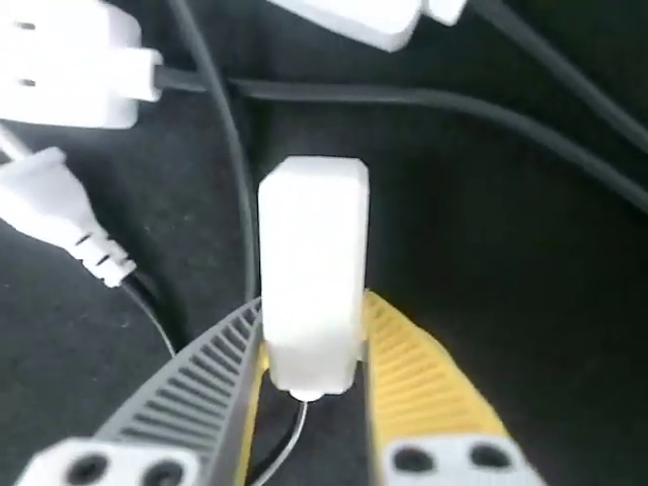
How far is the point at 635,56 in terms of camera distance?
98 millimetres

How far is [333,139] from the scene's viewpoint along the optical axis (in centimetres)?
11.3

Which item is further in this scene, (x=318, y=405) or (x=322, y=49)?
(x=318, y=405)

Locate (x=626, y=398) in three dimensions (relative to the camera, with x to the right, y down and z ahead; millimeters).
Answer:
(78, 40, 115)

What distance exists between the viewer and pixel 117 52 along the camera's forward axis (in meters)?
0.10

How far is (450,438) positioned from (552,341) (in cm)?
5.8

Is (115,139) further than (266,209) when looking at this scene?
Yes

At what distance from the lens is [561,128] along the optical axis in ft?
0.34

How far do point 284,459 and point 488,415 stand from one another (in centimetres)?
7.7

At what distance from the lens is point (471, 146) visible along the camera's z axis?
0.11 m

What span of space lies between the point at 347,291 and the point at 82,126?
85 millimetres

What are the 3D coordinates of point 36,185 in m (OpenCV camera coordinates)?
(-0.069, -0.013, 0.115)

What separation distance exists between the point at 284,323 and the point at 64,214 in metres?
0.07

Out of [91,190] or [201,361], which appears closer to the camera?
[201,361]

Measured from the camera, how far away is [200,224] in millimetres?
123

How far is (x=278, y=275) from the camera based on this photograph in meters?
0.09

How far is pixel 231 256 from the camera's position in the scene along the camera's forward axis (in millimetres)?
124

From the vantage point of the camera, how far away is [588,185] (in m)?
0.11

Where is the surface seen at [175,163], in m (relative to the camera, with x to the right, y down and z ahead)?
(-0.036, -0.019, 0.121)

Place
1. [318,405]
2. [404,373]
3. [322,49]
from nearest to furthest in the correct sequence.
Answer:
[404,373] → [322,49] → [318,405]

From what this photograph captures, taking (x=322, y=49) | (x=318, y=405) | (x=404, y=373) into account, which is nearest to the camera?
(x=404, y=373)

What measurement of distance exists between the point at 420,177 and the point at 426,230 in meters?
0.01

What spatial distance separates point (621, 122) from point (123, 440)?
115 mm
